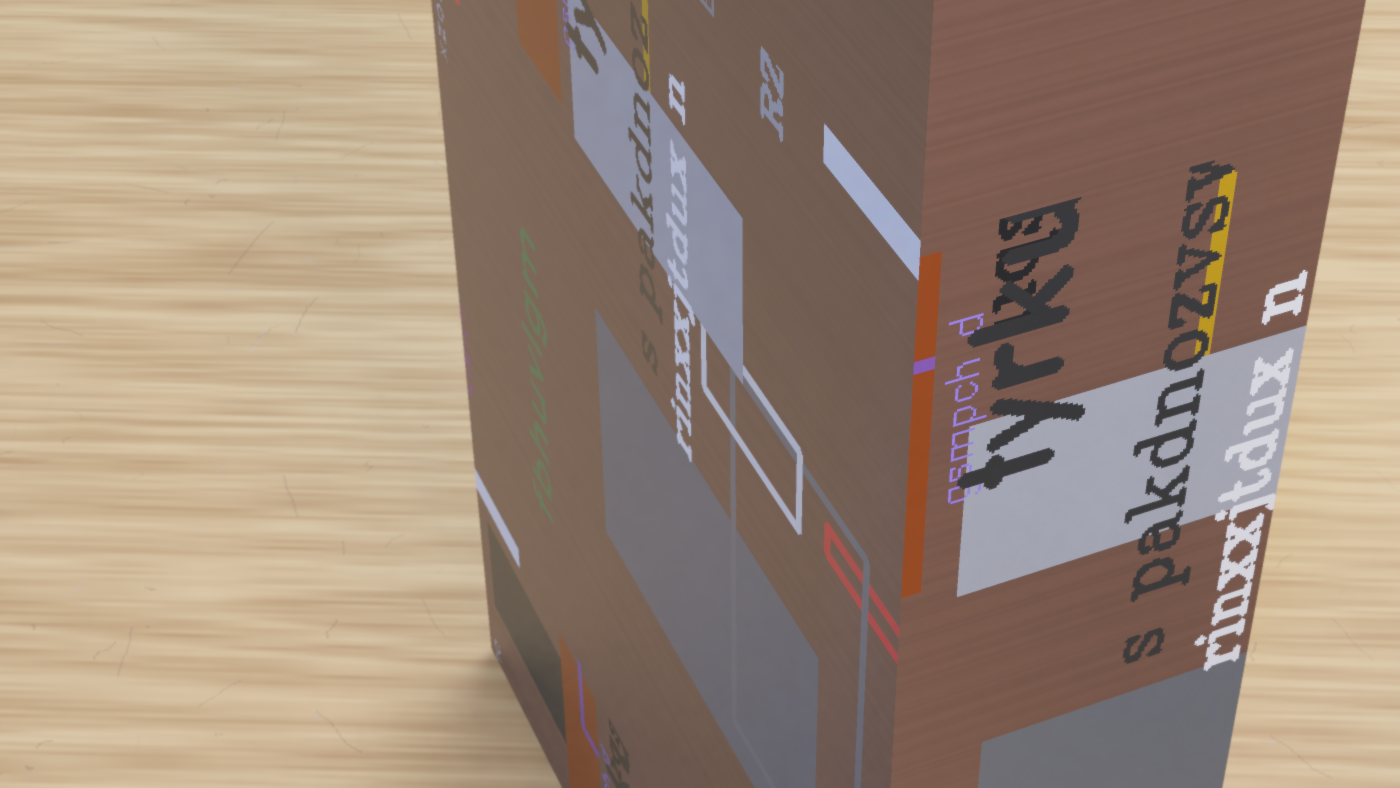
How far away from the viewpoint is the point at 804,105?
12.20 inches

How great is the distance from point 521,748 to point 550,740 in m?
0.014

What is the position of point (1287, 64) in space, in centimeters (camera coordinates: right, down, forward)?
(6.7, -3.8, 29.4)

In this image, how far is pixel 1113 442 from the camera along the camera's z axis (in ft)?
1.058

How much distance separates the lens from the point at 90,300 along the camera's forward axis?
0.682 meters

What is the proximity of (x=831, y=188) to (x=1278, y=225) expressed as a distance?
54mm

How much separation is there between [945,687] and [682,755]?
0.383 feet

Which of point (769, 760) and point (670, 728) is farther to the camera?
point (670, 728)

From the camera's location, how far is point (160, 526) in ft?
2.020

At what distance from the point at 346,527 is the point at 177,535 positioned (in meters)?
0.040

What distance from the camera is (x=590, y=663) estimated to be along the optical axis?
0.495 meters

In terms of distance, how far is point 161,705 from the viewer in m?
0.572

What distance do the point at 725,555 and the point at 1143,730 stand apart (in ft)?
0.226

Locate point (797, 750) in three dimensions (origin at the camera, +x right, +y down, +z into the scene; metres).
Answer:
(0.015, 0.053, 0.383)

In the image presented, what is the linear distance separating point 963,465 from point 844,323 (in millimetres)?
23

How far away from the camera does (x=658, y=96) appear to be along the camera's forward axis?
0.362 metres

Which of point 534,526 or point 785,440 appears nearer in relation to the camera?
point 785,440

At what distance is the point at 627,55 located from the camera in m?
0.370

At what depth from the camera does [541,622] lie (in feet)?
1.726

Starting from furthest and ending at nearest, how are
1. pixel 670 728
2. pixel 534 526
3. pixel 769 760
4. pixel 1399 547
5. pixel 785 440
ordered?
pixel 1399 547 > pixel 534 526 > pixel 670 728 > pixel 769 760 > pixel 785 440

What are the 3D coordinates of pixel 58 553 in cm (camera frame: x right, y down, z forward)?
(-15.2, 3.8, 60.9)

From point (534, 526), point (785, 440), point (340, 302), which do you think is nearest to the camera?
point (785, 440)

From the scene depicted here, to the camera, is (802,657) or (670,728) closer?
(802,657)
